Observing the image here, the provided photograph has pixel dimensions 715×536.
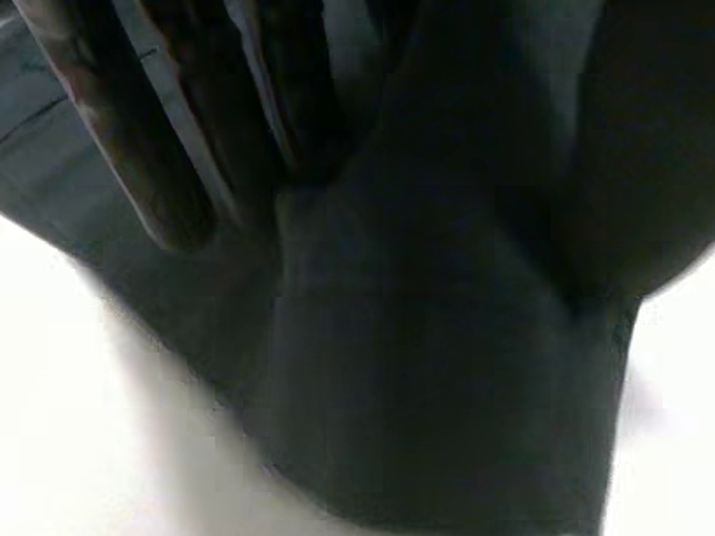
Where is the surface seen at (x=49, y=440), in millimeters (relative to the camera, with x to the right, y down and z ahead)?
(-103, 58, 232)

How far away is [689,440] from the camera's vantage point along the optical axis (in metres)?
0.201

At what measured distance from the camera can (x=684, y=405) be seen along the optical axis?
206 mm

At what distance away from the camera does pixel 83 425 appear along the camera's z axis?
0.231 meters

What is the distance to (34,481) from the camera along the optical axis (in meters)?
0.227

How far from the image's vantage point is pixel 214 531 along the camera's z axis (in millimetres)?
211

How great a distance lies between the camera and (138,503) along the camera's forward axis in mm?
217

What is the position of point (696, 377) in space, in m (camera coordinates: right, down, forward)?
(0.107, 0.035, 0.210)

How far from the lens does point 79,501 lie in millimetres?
222

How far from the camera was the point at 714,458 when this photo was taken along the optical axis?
0.645 ft

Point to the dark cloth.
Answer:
(436, 376)
